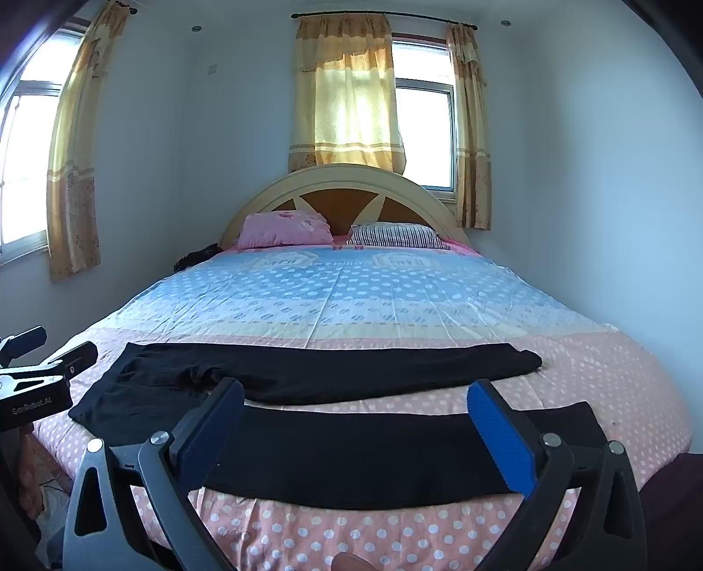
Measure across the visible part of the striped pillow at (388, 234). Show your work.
Actual size ≈ 55.0 cm
Endpoints: (351, 232), (438, 237)
Apparent size = √((438 − 351)² + (237 − 232)²) = 87 px
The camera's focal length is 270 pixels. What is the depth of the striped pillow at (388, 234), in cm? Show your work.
Distance from the camera = focal length × actual size / apparent size = 270 × 55.0 / 87 = 170.7 cm
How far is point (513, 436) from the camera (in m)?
0.068
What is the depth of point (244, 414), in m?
0.327
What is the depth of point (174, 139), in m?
1.673
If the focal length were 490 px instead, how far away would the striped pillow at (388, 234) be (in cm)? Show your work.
Distance from the camera = focal length × actual size / apparent size = 490 × 55.0 / 87 = 309.8 cm
